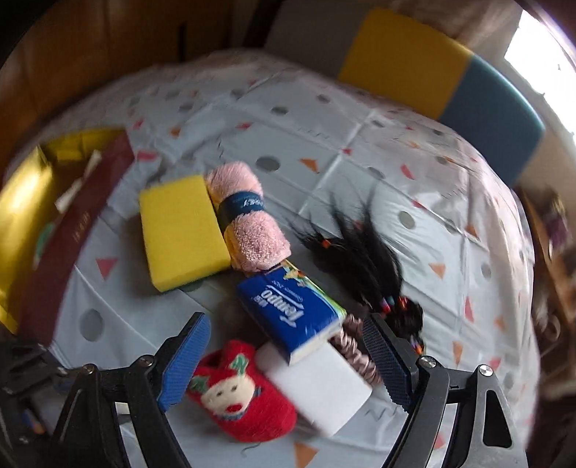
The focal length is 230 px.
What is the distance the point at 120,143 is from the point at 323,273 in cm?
28.9

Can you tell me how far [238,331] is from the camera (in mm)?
175

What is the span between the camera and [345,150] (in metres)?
0.355

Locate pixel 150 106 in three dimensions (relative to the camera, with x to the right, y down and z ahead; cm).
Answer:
(-28.4, -27.6, 35.3)

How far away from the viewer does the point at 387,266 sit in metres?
0.191

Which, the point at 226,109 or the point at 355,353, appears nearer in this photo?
the point at 355,353

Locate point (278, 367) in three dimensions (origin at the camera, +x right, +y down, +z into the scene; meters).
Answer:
(-0.007, 0.100, 0.149)

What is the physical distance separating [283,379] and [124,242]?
204 millimetres

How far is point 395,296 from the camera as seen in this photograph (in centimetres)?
18.6

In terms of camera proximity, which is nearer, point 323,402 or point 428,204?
point 323,402

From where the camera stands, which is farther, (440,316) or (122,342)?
(440,316)

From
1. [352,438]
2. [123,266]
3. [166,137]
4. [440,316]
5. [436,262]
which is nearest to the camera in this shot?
[352,438]

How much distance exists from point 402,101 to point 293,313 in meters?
0.790

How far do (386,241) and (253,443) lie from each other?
256 mm

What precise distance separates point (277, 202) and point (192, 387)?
0.204 meters

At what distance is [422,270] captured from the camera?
0.245 meters

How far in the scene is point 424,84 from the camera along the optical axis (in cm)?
52.4

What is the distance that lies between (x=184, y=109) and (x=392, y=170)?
0.394 meters

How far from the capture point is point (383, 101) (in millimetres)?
591

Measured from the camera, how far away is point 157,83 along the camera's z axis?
1.424 ft

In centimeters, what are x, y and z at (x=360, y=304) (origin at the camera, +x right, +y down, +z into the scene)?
(7.3, 6.9, 20.8)

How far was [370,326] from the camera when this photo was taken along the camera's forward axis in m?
0.102

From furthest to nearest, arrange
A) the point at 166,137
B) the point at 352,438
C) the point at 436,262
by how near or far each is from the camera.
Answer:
the point at 166,137 > the point at 436,262 > the point at 352,438
